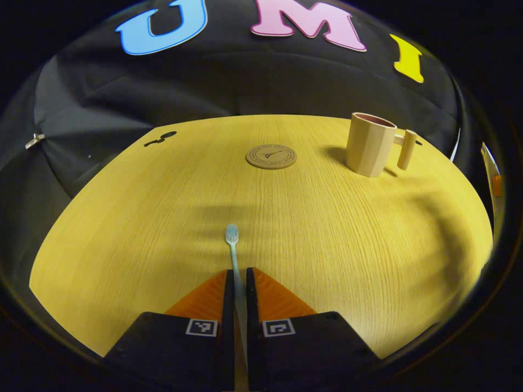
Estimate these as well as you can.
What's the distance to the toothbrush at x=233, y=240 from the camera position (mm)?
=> approx. 170 mm
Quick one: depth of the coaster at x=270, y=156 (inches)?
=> approx. 12 in
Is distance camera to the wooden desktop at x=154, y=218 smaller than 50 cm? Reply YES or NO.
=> YES
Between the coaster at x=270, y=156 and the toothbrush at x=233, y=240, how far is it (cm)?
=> approx. 19 cm
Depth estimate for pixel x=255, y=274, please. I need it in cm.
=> approx. 13 cm
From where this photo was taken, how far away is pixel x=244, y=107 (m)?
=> approx. 0.49 m
